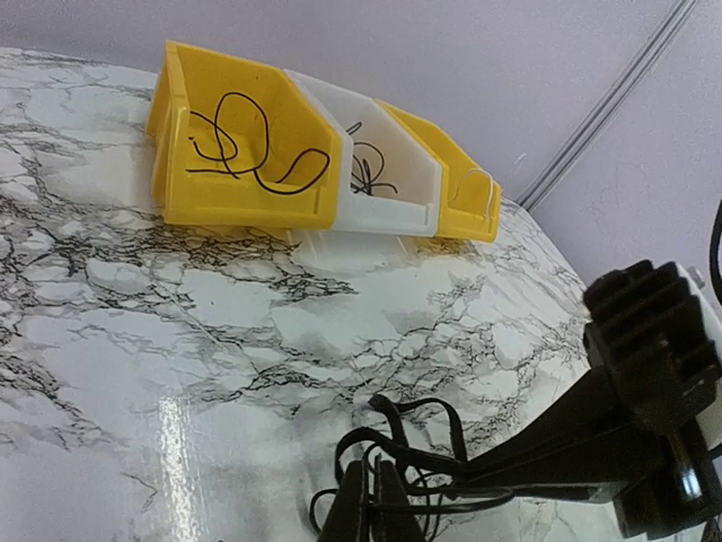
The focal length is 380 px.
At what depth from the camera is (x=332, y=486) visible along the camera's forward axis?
166 millimetres

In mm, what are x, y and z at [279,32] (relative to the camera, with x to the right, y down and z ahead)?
(-114, -316, 411)

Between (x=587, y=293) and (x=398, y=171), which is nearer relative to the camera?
(x=587, y=293)

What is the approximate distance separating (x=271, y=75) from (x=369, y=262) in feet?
0.658

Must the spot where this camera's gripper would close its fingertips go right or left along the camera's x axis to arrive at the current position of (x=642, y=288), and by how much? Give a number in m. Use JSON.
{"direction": "right", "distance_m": 0.060}

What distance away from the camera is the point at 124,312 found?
16.9 cm

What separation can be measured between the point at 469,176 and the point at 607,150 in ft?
1.571

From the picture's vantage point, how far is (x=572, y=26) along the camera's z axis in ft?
1.660

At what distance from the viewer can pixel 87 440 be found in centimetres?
11.9

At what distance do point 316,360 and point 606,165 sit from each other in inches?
30.16

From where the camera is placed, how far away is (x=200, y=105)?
0.302m

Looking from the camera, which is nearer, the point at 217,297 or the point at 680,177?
the point at 217,297

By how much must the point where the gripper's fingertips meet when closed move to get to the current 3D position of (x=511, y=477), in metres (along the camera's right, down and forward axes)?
(0.057, 0.027, 0.040)

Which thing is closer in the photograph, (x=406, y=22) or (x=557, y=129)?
(x=406, y=22)

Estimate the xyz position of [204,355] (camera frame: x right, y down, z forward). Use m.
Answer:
(-0.084, 0.039, 0.181)

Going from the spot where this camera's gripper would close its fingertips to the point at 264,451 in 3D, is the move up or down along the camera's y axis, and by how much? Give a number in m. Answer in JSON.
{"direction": "down", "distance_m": 0.028}

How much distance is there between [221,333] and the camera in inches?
7.71

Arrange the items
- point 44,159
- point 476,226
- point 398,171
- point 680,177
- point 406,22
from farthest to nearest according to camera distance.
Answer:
point 680,177
point 406,22
point 476,226
point 398,171
point 44,159

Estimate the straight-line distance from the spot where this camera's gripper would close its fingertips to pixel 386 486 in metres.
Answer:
0.019

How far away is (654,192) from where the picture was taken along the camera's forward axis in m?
0.589

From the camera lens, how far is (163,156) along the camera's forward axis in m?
0.212

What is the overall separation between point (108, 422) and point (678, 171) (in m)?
0.867

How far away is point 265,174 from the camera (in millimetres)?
318

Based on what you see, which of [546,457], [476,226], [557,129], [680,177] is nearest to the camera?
[546,457]

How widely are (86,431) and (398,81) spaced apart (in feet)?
1.843

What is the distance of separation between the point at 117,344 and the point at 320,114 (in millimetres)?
219

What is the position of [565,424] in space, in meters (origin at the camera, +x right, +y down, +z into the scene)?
(0.076, 0.056, 0.126)
